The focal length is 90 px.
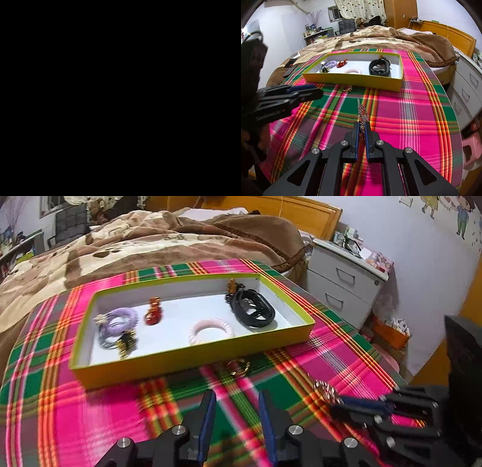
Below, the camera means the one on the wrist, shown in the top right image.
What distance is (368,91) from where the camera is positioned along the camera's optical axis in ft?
0.636

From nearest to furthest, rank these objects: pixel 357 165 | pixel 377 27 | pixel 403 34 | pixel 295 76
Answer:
1. pixel 357 165
2. pixel 295 76
3. pixel 403 34
4. pixel 377 27

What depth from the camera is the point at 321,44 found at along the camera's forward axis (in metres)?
0.901

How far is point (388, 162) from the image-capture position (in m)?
0.053

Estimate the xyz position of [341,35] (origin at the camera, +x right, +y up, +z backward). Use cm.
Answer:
(-44.7, 154.7, -174.7)

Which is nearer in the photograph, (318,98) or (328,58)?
(318,98)

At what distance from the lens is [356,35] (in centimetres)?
103.2

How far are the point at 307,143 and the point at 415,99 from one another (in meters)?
0.216

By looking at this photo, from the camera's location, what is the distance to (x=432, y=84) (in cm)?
18.9

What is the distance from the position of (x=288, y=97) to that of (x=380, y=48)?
669 millimetres

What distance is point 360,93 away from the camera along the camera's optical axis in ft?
0.632

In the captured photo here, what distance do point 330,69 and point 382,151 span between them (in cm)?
29.1

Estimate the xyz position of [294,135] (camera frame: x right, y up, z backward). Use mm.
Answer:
(-127, -67, -136)

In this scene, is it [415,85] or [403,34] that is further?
[403,34]

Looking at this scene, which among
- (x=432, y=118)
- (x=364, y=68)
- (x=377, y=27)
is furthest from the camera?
(x=377, y=27)

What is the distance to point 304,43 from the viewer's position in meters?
1.780

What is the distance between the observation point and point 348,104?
0.176 meters

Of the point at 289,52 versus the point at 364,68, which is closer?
the point at 364,68

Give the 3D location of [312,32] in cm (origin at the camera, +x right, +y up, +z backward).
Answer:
(-130.8, 185.3, -174.2)

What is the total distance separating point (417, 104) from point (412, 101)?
0.013 metres

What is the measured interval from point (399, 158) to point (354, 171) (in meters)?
0.069

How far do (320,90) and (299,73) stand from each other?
0.299 metres

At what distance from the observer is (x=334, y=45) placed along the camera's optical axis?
2.424 ft
